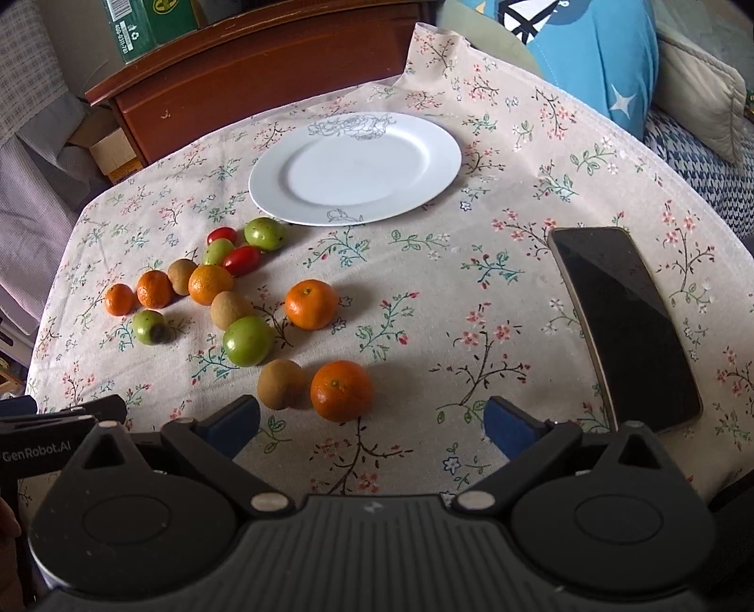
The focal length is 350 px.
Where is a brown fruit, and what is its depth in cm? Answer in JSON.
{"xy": [281, 385], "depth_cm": 18.0}
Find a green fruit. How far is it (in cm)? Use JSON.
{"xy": [247, 341], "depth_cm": 19.8}
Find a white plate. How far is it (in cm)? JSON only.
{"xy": [349, 168], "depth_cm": 31.6}
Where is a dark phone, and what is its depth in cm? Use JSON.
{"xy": [645, 377], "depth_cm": 16.4}
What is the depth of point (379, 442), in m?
0.177
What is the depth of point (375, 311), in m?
0.225
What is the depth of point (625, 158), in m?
0.197
